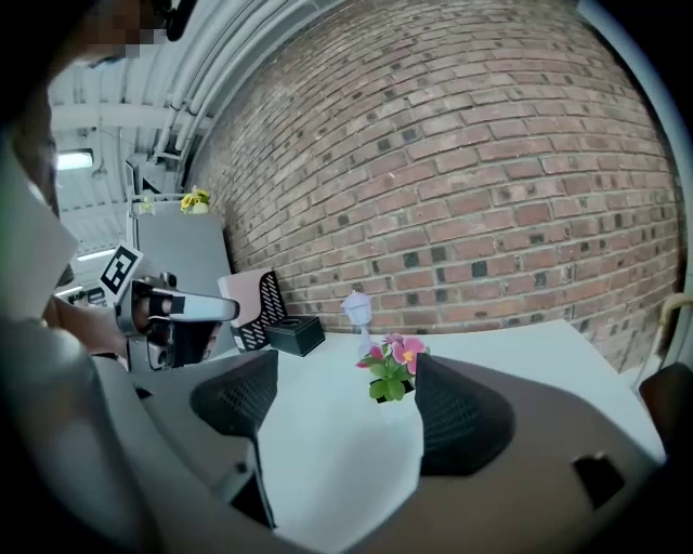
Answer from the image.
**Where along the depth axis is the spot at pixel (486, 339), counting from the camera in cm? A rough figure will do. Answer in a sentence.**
In this image, the depth of the spot at pixel (486, 339) is roughly 33cm.

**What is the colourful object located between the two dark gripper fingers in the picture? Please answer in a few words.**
A pink flowering plant

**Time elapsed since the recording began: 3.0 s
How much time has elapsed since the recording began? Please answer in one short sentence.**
The elapsed time is 3.0 seconds.

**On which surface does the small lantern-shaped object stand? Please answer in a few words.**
On the white table

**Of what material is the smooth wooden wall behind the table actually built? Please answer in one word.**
Brick

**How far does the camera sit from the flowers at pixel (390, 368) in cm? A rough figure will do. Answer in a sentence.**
The depth of the flowers at pixel (390, 368) is 20cm.

